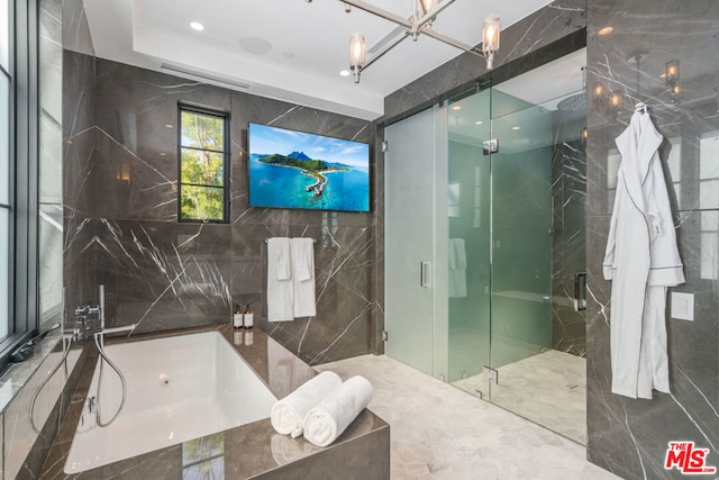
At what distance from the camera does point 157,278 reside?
2.63 metres

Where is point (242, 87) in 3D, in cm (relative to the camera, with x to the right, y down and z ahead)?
(-100, -130, 287)

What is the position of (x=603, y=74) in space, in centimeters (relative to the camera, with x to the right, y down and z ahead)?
(135, -91, 186)

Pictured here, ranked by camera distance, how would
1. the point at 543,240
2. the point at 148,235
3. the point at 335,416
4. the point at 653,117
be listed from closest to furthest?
the point at 335,416 → the point at 653,117 → the point at 148,235 → the point at 543,240

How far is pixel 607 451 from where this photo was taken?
186 cm

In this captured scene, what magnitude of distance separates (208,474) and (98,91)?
2.65 meters

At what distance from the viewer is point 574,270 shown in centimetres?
299

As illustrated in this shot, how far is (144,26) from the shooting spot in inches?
90.7

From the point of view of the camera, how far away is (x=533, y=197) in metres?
3.04

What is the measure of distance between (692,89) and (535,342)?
7.50 ft

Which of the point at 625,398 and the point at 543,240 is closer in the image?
the point at 625,398

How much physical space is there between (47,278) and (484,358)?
2.90 m

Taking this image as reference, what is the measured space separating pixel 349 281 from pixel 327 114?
5.67 ft

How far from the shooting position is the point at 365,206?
3568 millimetres

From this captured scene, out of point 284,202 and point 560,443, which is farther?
point 284,202

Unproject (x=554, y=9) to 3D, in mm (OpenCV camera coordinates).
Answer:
(1186, -1402, 2047)

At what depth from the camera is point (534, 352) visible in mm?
3098

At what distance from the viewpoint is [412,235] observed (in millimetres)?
3369

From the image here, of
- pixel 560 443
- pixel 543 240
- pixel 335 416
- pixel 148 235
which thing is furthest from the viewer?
pixel 543 240

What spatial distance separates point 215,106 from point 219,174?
1.86ft

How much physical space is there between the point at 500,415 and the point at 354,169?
252 centimetres

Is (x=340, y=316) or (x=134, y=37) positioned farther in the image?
(x=340, y=316)

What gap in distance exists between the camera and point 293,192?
3.16m
